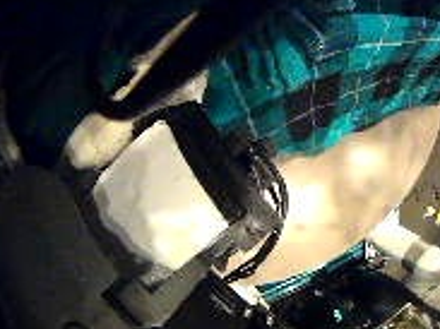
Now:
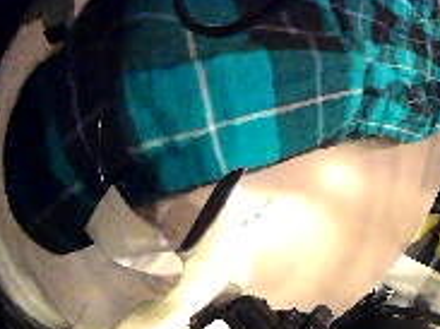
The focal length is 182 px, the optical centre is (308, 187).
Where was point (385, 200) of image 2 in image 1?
[347, 168]
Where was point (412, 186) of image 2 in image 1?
[379, 157]
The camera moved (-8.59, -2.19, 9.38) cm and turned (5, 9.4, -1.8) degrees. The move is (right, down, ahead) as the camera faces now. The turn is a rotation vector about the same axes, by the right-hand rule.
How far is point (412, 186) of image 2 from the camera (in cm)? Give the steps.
Match in image 1: (379, 157)
Lens distortion: too large to triangulate
Depth by eye ≈ 27.1 cm
